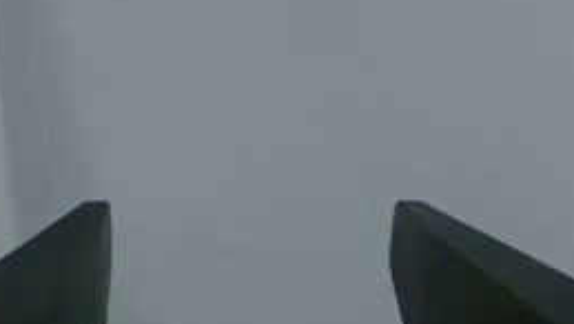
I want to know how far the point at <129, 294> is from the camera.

~19.3 centimeters

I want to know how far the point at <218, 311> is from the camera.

~19.6 centimeters

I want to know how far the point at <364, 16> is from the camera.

~29.7 centimeters

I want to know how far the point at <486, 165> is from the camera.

~25.1 centimeters

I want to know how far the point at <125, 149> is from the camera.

~22.7 centimeters

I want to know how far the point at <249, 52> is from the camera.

~27.0 centimeters

